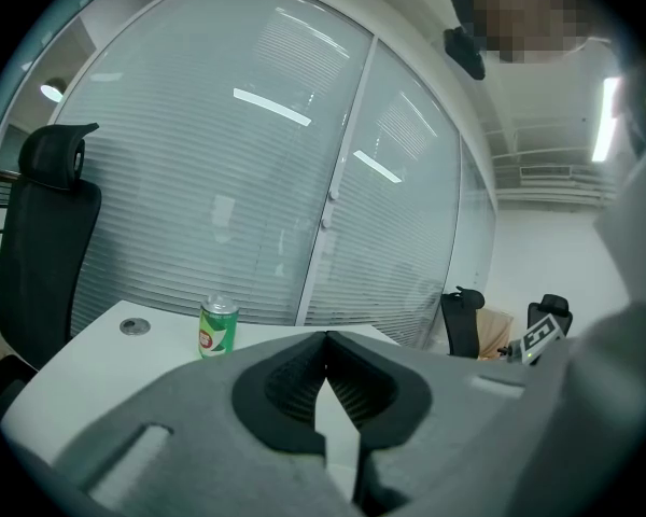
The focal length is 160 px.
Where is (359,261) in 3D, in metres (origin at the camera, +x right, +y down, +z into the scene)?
(0.138, 0.010, 0.611)

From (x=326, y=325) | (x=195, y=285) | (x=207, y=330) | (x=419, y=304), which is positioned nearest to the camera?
(x=207, y=330)

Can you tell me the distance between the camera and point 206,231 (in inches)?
14.75

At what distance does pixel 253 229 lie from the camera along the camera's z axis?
1.415 feet

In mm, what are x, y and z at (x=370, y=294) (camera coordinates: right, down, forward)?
(205, 156, 673)

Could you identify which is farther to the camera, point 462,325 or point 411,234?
point 462,325

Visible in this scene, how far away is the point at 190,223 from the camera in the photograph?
352 mm

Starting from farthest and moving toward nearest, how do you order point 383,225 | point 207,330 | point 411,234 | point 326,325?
point 411,234
point 383,225
point 326,325
point 207,330

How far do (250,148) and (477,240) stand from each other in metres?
2.213

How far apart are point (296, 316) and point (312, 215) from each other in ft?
1.100

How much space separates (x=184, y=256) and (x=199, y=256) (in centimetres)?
4.2

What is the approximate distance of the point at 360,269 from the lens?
2.038ft

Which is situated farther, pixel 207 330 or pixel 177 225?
pixel 177 225

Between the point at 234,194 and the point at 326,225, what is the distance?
0.285 m

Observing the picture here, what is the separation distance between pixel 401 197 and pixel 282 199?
537 millimetres

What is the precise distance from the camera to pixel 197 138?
1.024ft

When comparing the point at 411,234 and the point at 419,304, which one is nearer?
the point at 411,234

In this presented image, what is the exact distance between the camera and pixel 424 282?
2.897 feet

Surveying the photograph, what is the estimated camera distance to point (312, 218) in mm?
504

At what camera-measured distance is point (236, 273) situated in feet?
1.405

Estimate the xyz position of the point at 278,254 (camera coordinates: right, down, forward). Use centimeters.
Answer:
(-13.3, -1.1, 47.5)

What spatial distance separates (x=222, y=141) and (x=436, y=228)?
1.118 metres

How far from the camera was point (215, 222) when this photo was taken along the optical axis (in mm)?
383
